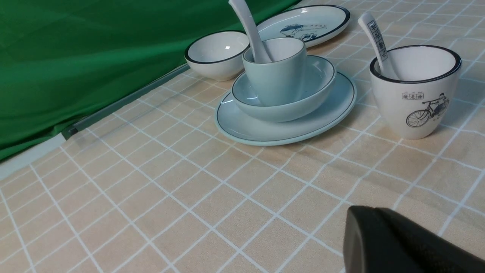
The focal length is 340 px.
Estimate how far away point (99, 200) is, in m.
0.398
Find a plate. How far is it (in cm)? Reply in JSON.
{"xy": [312, 23], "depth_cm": 66.4}
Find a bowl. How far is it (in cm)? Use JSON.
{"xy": [213, 54], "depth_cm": 58.8}
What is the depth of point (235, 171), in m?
0.379
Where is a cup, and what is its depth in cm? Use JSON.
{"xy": [413, 98], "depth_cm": 30.4}
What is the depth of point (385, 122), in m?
0.382
